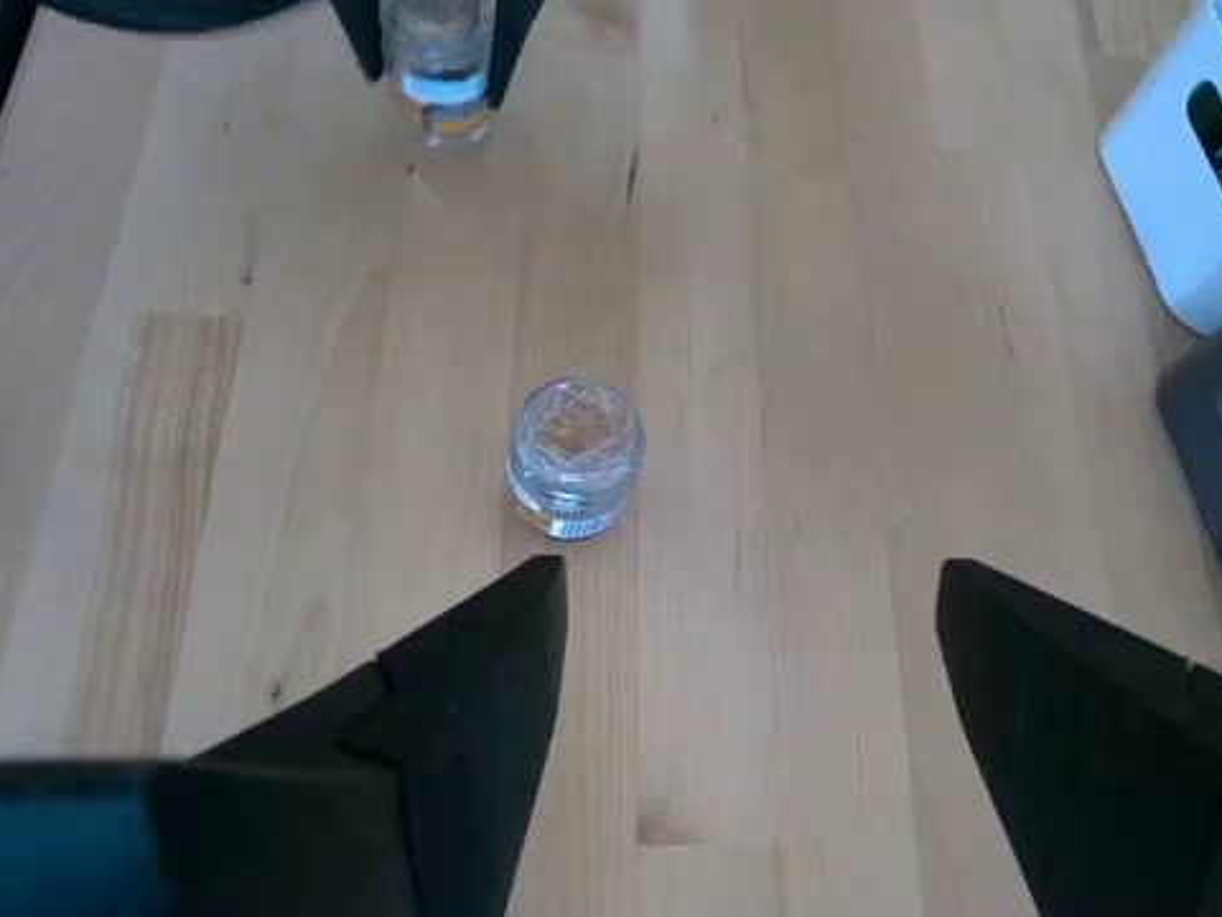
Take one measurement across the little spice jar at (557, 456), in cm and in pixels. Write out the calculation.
Real size: about 3.8 cm
Opposite edges: (509, 448), (637, 470)
Size in the image = sqrt((637 - 509)^2 + (470 - 448)^2) = 130 px
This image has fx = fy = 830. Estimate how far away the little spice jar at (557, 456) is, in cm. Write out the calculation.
Depth = focal length * real size / size in the image = 830 * 3.8 / 130 = 24.3 cm
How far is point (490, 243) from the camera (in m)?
0.32
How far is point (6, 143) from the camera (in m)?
0.30
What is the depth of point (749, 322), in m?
0.33
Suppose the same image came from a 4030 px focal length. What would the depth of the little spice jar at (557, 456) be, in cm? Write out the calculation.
Depth = focal length * real size / size in the image = 4030 * 3.8 / 130 = 117.8 cm
